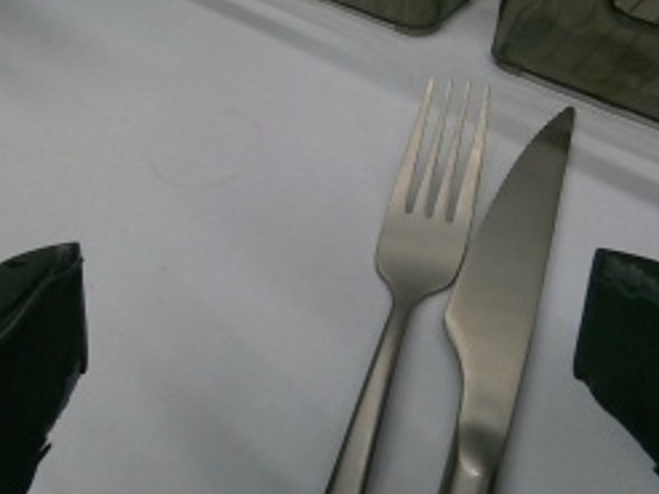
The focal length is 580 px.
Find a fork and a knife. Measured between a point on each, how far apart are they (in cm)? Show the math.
Fork: pixel (422, 241), depth ≈ 16.2 cm
Knife: pixel (497, 289), depth ≈ 14.8 cm
Offset in the image plane ≈ 2.0 cm
Depth offset = 16.2 - 14.8 = 1.4 cm
Total distance = √(offset in the image plane² + depth offset²) = √(2.0² + 1.4²) = 2.4 cm
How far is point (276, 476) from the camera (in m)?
0.128
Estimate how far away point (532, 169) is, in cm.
17.2
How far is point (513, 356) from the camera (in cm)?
13.6
